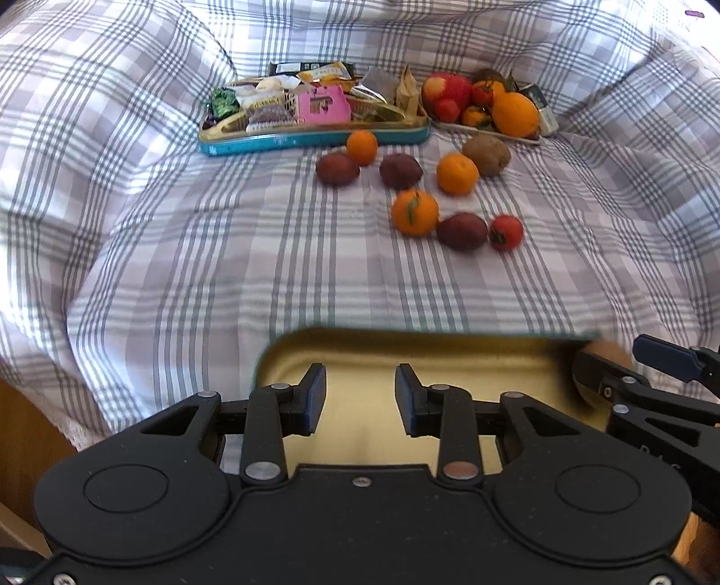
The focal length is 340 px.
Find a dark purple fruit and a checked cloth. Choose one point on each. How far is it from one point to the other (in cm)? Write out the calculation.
Dark purple fruit: at (463, 232), depth ~ 26.9 cm
Checked cloth: at (153, 265), depth ~ 25.4 cm
Gap across the image ~ 27.1 cm
Depth gap = 26.9 - 25.4 = 1.5 cm
Straight-line distance = sqrt(gap across the image**2 + depth gap**2) = sqrt(27.1**2 + 1.5**2) = 27.1 cm
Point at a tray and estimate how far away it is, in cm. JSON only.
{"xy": [361, 427], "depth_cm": 20.7}
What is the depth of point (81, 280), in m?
0.270
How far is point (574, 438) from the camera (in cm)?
6.3
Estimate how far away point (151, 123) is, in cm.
31.9
